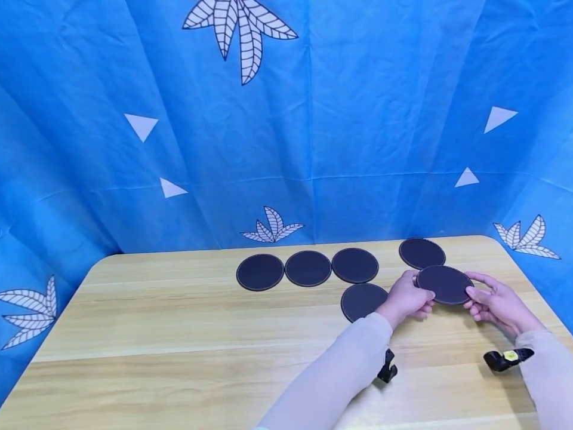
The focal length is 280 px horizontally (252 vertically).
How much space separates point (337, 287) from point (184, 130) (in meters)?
0.46

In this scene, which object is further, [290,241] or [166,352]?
[290,241]

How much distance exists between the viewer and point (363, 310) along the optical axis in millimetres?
571

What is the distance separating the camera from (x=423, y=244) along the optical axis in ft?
2.28

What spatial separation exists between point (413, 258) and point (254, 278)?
14.93 inches

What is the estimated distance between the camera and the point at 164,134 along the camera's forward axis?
51.8cm

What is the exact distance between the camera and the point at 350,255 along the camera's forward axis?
0.68m

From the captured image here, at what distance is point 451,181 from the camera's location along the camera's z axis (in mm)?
580

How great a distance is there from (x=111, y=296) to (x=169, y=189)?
30.6cm

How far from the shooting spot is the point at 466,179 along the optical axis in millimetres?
570

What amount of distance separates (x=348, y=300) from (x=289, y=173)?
321mm

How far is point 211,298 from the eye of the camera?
63.5 cm

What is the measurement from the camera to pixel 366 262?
659 millimetres

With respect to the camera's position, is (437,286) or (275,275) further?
(275,275)

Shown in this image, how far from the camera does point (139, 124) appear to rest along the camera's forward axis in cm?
50.4

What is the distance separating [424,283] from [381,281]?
3.53 inches

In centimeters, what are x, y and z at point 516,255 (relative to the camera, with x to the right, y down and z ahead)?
(56.9, 11.3, 64.4)

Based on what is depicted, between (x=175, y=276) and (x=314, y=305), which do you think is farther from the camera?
(x=175, y=276)

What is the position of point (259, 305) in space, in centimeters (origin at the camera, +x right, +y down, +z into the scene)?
(-5.5, 21.5, 61.0)

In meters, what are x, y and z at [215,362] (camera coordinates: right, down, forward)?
(-0.128, 0.299, 0.527)

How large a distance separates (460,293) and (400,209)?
0.23 metres

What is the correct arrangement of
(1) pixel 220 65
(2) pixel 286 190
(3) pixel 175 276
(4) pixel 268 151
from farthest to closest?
1. (3) pixel 175 276
2. (2) pixel 286 190
3. (4) pixel 268 151
4. (1) pixel 220 65

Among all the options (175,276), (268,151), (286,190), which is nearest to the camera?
(268,151)
